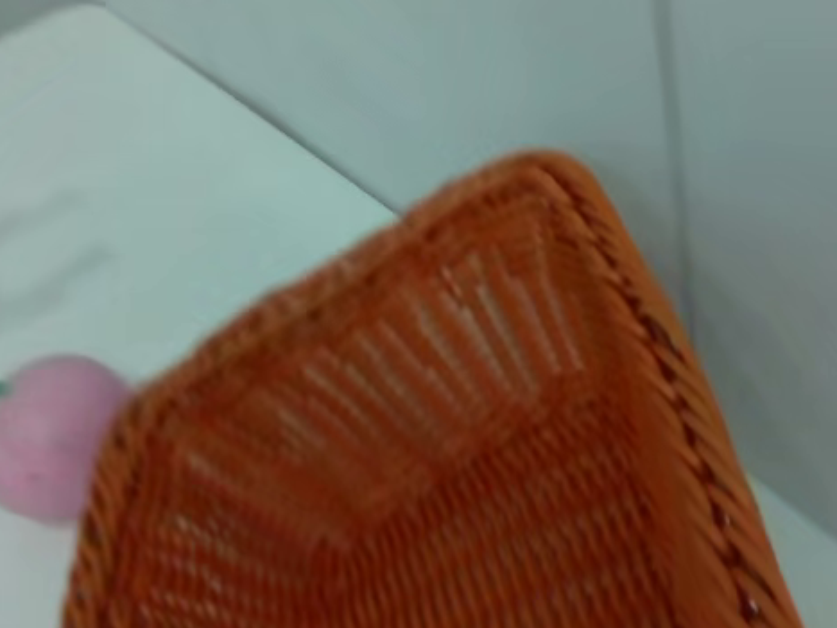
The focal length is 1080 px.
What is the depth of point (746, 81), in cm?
30.4
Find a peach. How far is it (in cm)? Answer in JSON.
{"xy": [43, 436], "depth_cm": 43.3}
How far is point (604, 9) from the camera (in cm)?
33.3
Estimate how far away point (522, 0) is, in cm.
36.4
